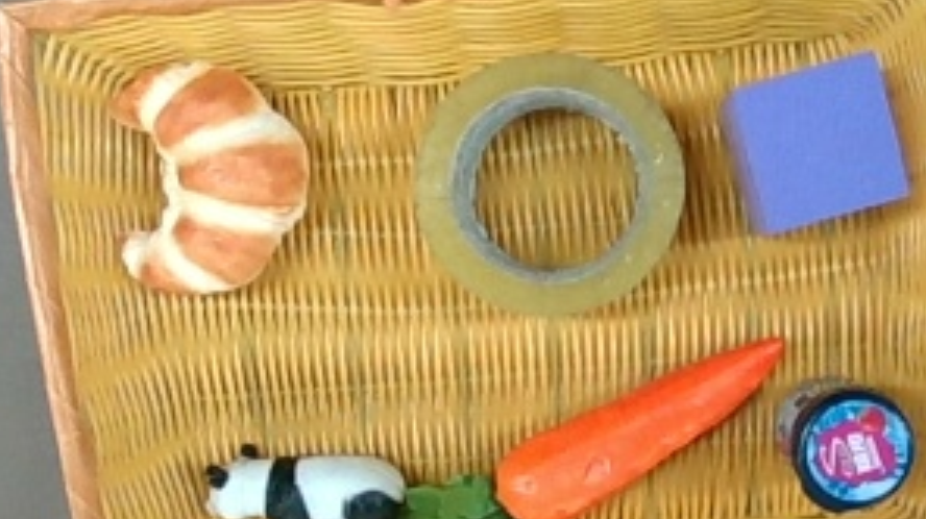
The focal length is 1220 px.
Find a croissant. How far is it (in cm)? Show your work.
Location: (236, 154)
Edges: (204, 65), (222, 289)
Apparent size = sqrt((222 - 204)^2 + (289 - 65)^2) = 225 px
Physical size: about 9.5 cm
Distance = focal length * physical size / apparent size = 1220 * 9.5 / 225 = 51.5 cm
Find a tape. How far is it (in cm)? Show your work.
Location: (542, 82)
Edges: (417, 184), (683, 184)
Apparent size = 683 - 417 = 266 px
Physical size: about 11.1 cm
Distance = focal length * physical size / apparent size = 1220 * 11.1 / 266 = 50.9 cm
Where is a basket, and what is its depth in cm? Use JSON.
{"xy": [355, 348], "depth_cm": 56.0}
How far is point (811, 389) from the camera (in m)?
0.537
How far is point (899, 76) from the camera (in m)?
0.520
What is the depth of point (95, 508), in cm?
51.2
